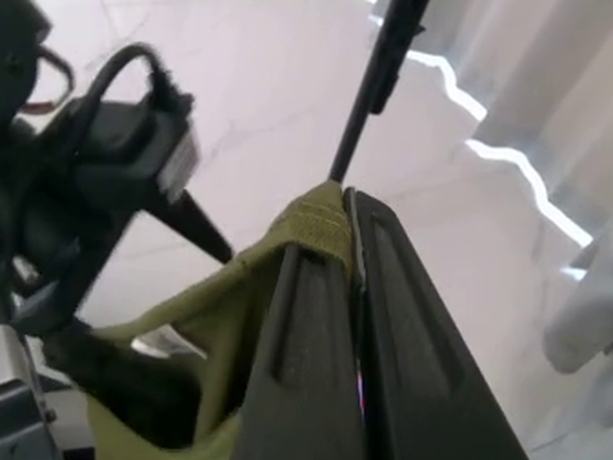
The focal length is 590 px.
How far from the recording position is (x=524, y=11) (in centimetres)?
137.1

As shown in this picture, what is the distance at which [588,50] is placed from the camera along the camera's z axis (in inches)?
49.34

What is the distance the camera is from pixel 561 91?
134.5 cm

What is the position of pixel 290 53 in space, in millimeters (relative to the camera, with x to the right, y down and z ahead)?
(-45, -478, 1583)

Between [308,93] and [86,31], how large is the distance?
1.882 feet

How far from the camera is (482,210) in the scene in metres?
1.385

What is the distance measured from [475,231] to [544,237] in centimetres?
17.1

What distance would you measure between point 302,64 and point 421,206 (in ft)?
1.705

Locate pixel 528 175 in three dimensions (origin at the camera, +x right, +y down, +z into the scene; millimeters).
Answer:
(553, -138, 1479)

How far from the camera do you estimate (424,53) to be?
168.4cm

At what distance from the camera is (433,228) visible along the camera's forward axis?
1323mm

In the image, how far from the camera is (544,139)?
1436 millimetres

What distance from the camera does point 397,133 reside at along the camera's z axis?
4.866 ft

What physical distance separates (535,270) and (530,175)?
0.940 feet

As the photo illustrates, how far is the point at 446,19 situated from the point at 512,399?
3.341 feet

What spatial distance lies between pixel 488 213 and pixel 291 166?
1.546 feet

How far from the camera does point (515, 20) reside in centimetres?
140.7

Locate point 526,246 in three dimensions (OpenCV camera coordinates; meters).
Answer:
(0.498, 0.036, 1.344)
